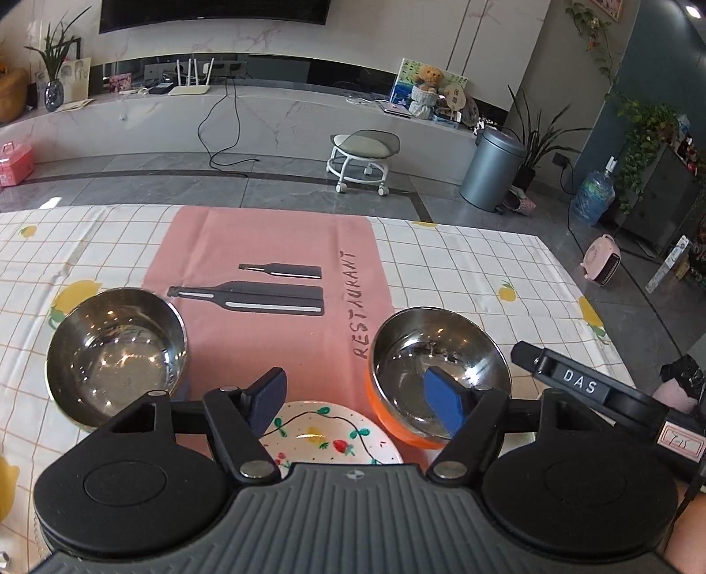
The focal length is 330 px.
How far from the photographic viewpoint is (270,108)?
128.8 centimetres

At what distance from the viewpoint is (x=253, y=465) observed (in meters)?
0.06

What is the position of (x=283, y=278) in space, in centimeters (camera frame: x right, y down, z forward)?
(-8.0, -1.9, 37.0)

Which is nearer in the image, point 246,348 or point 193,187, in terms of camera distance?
point 246,348

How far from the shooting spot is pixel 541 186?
2000 mm

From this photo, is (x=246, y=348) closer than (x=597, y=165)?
Yes

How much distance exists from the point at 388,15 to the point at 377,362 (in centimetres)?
170.8

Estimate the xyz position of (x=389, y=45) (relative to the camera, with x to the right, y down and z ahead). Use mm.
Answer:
(178, -1254, 1308)

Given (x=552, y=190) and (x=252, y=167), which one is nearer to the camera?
(x=252, y=167)

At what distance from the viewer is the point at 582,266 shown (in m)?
1.45

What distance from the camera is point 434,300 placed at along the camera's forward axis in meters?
0.40

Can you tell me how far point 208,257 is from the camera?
36.7cm

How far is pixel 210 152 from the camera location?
1387 millimetres

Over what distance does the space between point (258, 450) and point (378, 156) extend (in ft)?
4.54

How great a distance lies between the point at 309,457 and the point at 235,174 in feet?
4.35

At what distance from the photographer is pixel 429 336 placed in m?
0.28

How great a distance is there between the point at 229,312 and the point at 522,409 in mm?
294
